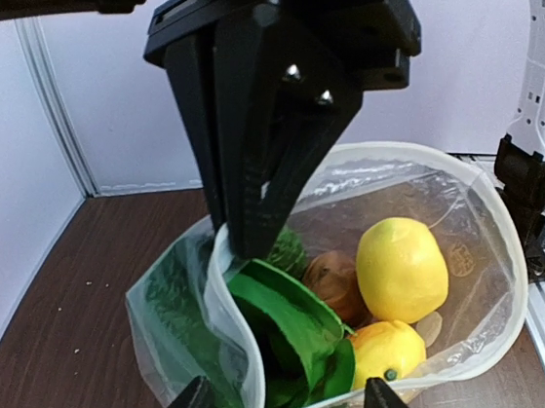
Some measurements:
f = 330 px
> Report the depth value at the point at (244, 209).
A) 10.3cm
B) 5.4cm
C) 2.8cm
A
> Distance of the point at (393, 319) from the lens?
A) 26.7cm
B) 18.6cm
B
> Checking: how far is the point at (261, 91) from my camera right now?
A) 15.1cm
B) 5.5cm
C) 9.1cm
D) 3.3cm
C
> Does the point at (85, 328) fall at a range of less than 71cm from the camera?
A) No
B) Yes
B
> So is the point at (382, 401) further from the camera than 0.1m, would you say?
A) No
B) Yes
A
